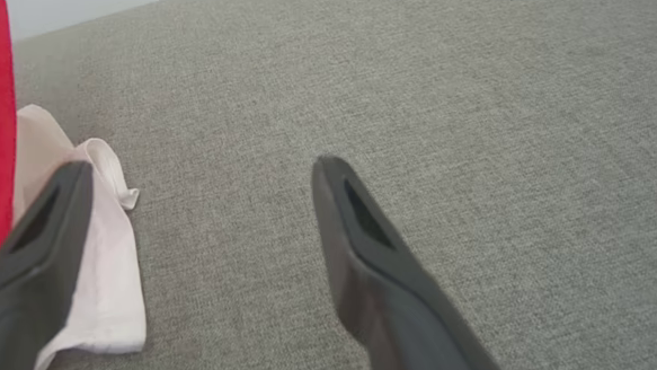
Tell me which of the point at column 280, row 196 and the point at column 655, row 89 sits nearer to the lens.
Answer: point at column 280, row 196
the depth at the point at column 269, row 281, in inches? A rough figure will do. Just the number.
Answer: 8
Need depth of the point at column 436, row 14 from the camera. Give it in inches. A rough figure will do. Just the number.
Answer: 13
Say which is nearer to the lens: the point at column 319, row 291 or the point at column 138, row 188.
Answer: point at column 319, row 291
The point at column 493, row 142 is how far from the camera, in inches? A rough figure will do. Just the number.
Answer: 10
